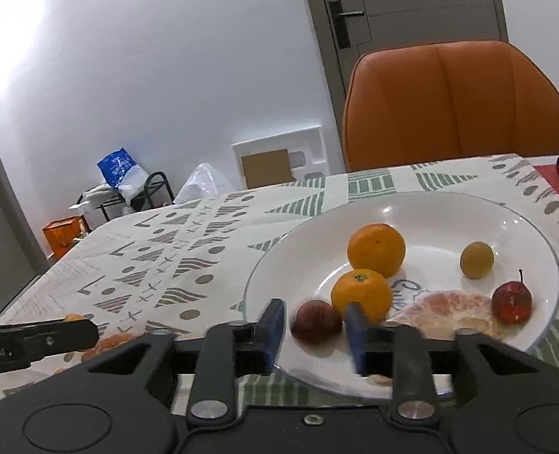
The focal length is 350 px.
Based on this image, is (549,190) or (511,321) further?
(549,190)

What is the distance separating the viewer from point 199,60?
1.586m

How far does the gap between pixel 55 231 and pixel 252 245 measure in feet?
7.968

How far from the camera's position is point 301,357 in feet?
0.621

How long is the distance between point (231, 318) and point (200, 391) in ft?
0.688

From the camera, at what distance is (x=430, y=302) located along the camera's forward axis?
0.626ft

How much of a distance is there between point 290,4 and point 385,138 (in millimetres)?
1156

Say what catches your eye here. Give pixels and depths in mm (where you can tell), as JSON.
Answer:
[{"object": "plate", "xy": [535, 238], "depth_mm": 190}, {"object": "dark red fruit", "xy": [316, 322]}, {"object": "small yellow-green fruit", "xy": [476, 259], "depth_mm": 214}, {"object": "small red fruit", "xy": [512, 302], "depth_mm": 159}]

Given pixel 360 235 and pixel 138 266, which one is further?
pixel 138 266

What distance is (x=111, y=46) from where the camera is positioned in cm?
162.3

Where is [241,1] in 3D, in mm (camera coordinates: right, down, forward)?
(-200, -1050, 1400)

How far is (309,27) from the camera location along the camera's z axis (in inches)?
55.33

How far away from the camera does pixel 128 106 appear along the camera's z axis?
1.785 meters

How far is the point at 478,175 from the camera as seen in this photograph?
1.183ft

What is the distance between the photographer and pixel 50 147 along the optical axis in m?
2.035

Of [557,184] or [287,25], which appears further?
[287,25]

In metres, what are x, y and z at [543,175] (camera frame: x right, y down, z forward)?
(0.310, -0.061, 0.329)

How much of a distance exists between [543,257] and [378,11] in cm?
150.1
